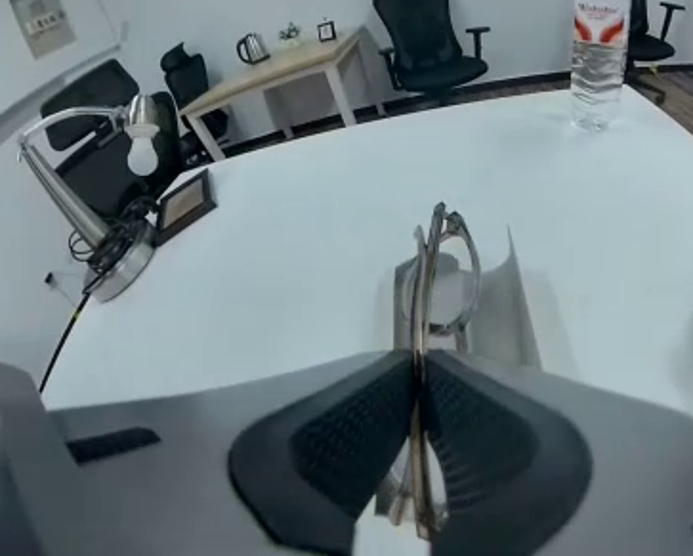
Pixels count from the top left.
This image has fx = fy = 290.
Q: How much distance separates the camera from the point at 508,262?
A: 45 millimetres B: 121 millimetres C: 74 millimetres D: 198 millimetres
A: D
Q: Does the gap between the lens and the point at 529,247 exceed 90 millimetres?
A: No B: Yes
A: B
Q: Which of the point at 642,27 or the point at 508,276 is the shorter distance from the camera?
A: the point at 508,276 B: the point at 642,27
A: A
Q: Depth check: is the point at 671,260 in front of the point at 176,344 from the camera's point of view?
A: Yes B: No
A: A
